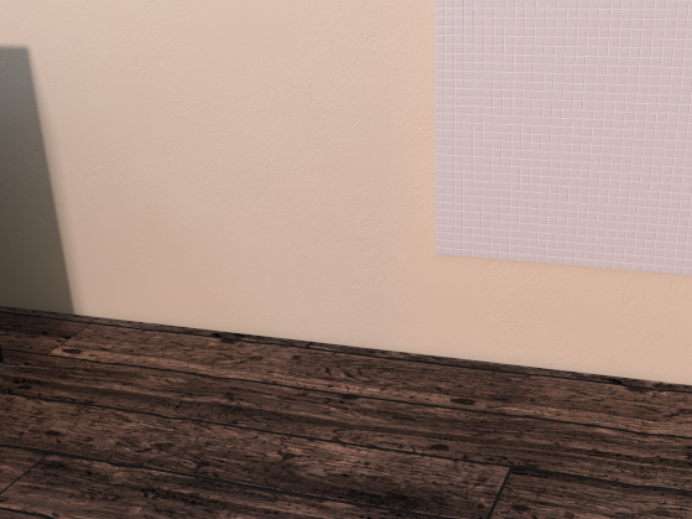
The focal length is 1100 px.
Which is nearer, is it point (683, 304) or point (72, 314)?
point (683, 304)

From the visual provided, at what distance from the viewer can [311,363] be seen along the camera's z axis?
8.47 feet

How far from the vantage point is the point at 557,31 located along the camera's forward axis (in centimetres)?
221

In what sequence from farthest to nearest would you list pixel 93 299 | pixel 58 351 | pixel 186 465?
1. pixel 93 299
2. pixel 58 351
3. pixel 186 465

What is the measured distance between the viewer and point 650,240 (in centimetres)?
230

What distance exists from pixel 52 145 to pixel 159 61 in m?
0.39

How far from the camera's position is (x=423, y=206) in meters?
2.46

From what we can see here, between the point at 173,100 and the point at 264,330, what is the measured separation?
1.97ft

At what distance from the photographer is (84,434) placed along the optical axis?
7.52ft

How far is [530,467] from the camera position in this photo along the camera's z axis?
2.10 metres

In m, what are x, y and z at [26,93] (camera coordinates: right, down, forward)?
(-0.78, -0.40, 2.72)

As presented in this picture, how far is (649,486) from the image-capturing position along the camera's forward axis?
2.02 m

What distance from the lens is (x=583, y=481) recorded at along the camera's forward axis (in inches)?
80.4

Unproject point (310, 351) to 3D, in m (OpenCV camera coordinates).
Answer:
(-0.09, 0.22, 2.65)

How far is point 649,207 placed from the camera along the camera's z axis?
7.47ft

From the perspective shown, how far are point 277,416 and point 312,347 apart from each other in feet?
1.20

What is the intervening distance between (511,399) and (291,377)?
1.67ft

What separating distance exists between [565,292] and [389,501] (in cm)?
69

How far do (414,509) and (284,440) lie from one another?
1.22ft

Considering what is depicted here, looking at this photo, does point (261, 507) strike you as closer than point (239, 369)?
Yes

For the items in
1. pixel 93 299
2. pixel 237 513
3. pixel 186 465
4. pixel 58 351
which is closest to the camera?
pixel 237 513

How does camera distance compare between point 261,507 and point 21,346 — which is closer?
point 261,507

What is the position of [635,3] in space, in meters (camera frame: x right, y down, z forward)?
(0.56, -0.49, 2.15)
